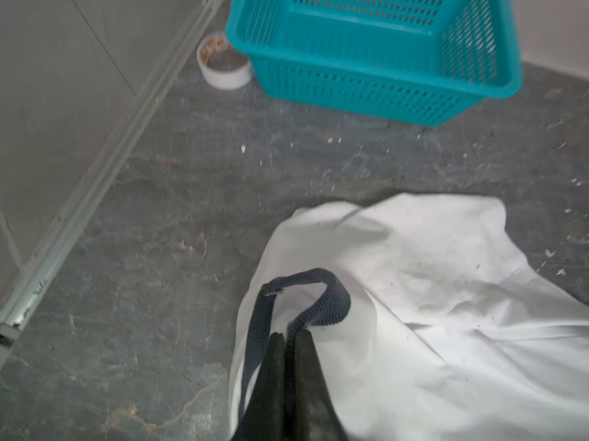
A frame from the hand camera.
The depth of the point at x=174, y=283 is 297 mm.
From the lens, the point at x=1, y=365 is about 263 mm away.
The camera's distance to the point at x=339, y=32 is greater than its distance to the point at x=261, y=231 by 119 mm.
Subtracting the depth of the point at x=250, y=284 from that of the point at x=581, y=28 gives 102 mm.
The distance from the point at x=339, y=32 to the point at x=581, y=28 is 392 mm.
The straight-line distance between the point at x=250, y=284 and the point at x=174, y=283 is 92 mm.
